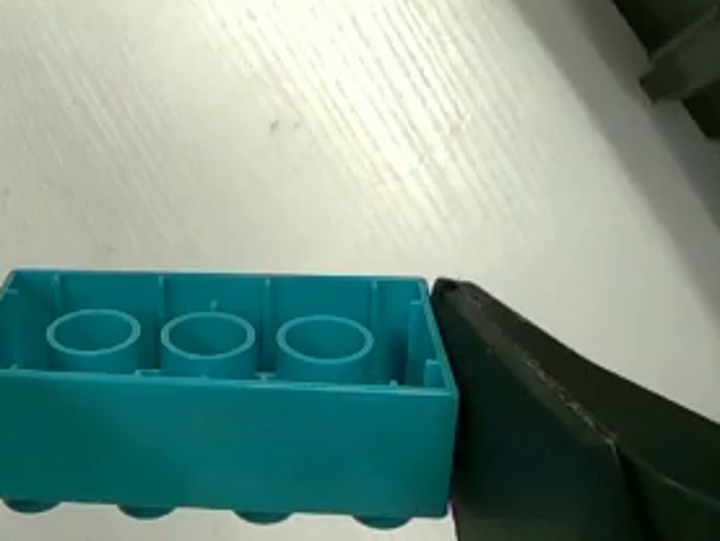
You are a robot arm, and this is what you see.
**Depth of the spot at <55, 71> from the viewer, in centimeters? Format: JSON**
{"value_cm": 33.4}

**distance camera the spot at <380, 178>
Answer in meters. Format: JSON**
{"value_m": 0.344}

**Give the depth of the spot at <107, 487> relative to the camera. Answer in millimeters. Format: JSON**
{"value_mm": 133}

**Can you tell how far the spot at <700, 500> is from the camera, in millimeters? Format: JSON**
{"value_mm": 73}

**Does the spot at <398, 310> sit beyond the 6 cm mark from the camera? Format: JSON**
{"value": true}

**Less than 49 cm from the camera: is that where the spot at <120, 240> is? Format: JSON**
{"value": true}

